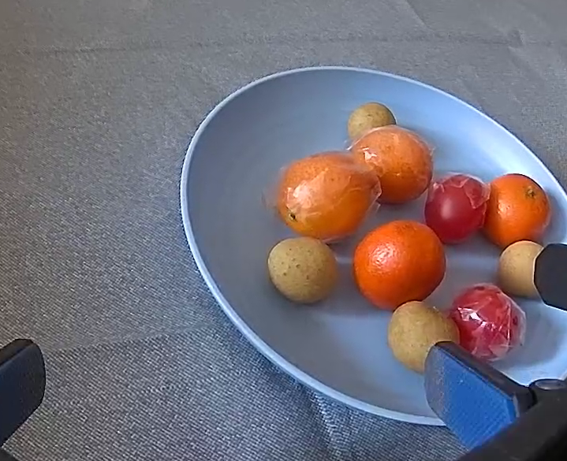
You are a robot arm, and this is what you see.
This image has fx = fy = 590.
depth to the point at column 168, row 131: 29 cm
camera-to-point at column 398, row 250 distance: 23 cm
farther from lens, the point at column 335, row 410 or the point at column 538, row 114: the point at column 538, row 114
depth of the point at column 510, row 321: 22 cm
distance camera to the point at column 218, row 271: 22 cm
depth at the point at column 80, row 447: 19 cm
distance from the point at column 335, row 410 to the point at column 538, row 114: 27 cm
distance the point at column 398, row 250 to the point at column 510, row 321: 6 cm
